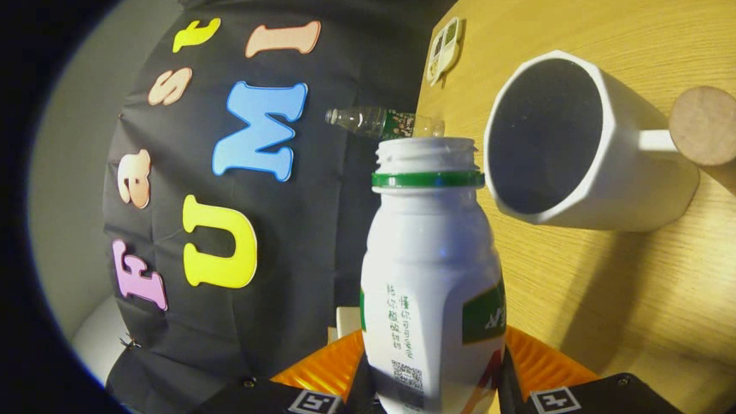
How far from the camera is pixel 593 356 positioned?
15.4cm

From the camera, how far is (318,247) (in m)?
0.817

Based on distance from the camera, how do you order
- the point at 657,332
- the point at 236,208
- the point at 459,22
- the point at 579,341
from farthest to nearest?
1. the point at 236,208
2. the point at 459,22
3. the point at 579,341
4. the point at 657,332

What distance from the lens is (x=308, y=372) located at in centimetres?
9.1

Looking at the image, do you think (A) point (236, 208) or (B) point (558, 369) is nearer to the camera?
(B) point (558, 369)

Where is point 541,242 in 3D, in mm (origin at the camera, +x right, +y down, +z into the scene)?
(177, 43, 246)

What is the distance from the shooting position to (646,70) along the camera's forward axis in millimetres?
111

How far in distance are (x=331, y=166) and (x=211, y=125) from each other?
1.577 feet

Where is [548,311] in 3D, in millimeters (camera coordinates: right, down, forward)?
(179, 125, 224)

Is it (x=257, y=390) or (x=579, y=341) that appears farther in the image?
(x=579, y=341)

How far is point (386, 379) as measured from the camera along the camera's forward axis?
93 millimetres

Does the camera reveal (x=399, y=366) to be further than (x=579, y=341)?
No

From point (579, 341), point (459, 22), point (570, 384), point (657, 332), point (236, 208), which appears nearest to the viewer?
point (570, 384)

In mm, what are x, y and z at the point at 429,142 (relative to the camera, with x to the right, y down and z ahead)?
(18, -23, 82)

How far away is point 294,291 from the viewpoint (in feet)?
2.673

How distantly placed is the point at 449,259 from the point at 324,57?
3.204 feet

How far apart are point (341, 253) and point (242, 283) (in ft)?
1.140

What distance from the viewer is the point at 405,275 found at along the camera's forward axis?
8.2 cm

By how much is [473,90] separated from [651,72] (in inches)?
13.21

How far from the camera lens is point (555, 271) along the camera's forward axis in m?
0.224

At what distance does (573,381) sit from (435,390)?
0.168ft

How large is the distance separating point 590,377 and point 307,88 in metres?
0.965

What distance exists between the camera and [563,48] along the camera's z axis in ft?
0.678
